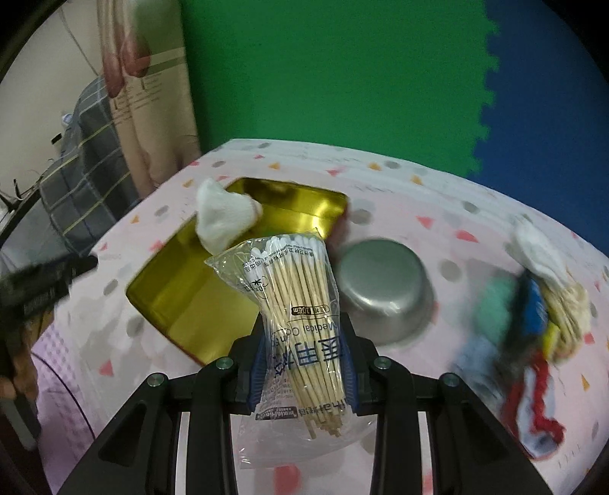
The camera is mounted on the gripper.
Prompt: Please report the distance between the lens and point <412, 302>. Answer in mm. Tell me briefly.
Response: About 182 millimetres.

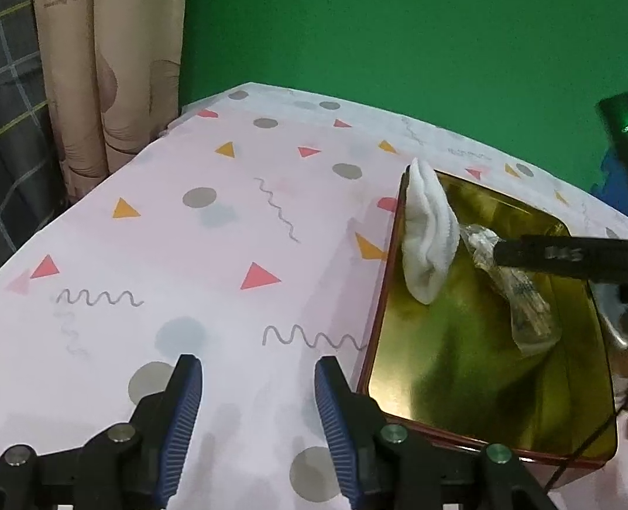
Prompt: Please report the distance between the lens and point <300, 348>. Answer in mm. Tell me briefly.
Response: About 219 millimetres.

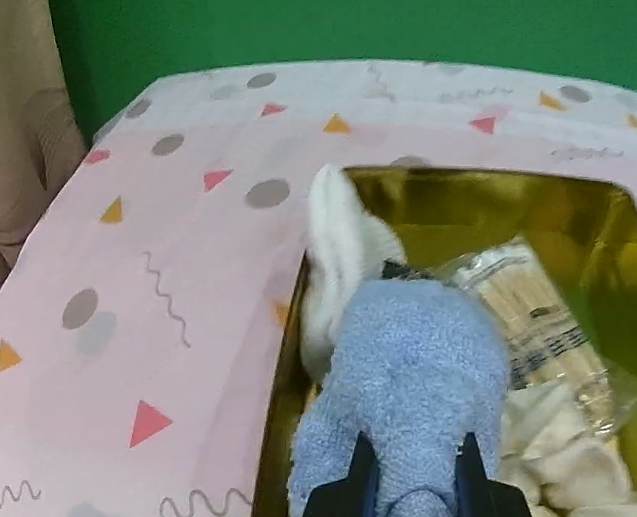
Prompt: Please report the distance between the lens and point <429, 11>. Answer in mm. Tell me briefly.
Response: About 419 millimetres.

